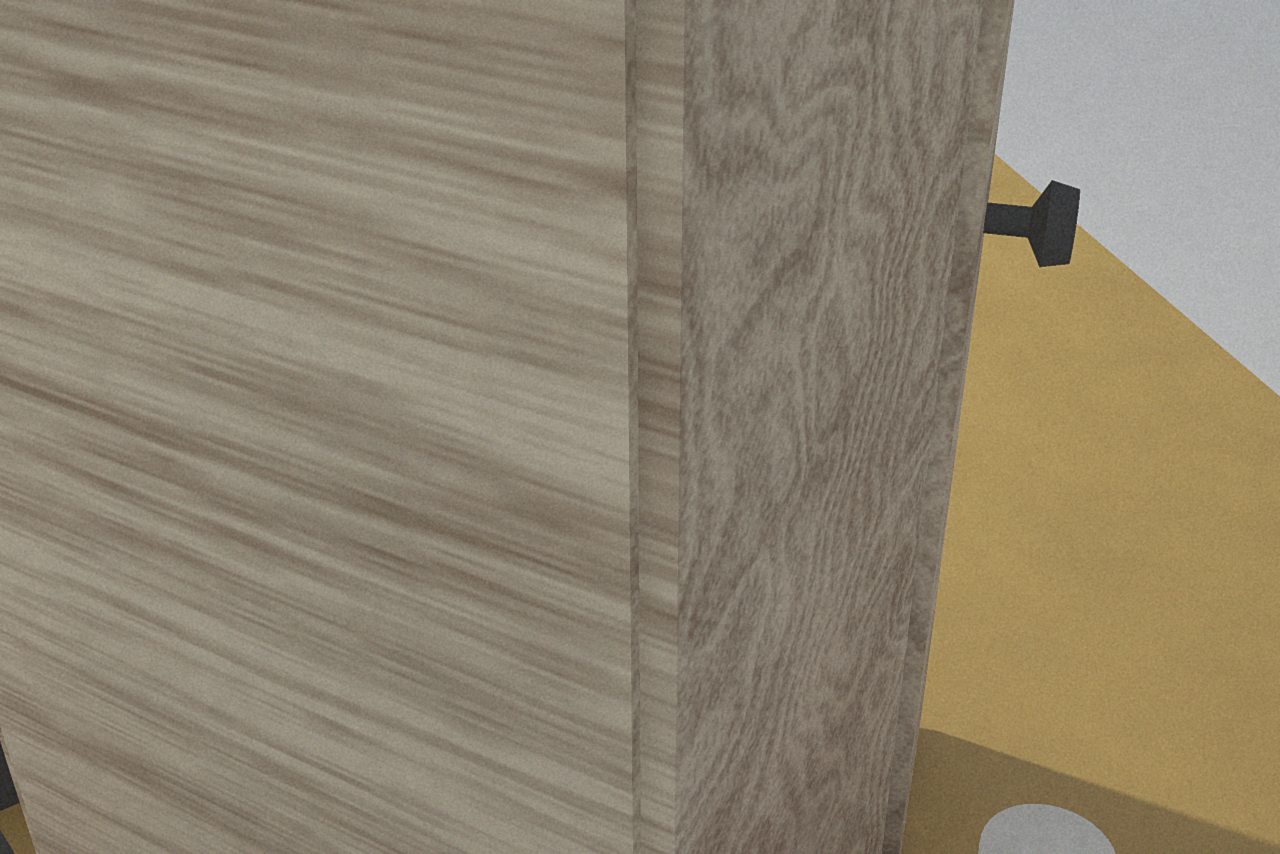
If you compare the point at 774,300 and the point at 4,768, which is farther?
the point at 4,768

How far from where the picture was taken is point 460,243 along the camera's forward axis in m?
0.271

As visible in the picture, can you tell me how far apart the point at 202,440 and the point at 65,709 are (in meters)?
0.143

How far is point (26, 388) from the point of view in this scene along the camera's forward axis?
36.5 centimetres

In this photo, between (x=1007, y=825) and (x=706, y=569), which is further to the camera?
(x=1007, y=825)

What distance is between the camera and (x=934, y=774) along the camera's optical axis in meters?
0.615

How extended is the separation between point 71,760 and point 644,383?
0.272m

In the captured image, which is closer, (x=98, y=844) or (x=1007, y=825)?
(x=1007, y=825)

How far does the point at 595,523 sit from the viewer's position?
0.287 m

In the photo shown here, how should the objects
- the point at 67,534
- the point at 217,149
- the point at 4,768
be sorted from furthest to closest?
the point at 4,768 → the point at 67,534 → the point at 217,149

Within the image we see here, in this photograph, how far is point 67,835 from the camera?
47.6 cm

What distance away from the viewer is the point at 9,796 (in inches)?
23.59

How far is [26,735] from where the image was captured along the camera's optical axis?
0.457 meters

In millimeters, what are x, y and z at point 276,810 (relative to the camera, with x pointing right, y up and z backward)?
(-98, -103, -402)

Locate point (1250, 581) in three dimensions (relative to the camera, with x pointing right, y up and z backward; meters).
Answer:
(0.294, -0.074, -0.721)

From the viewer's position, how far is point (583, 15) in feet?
0.769

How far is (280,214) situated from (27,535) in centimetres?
15.9

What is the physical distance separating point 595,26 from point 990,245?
2.764 feet

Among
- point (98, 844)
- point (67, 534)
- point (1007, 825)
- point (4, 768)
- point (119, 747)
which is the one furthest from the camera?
point (4, 768)

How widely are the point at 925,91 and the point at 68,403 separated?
21.5 cm

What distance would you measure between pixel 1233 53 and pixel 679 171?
430.1 cm

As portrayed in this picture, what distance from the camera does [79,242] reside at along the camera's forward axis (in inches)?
12.87

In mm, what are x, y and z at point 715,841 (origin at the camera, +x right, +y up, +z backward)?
(18, -98, -353)
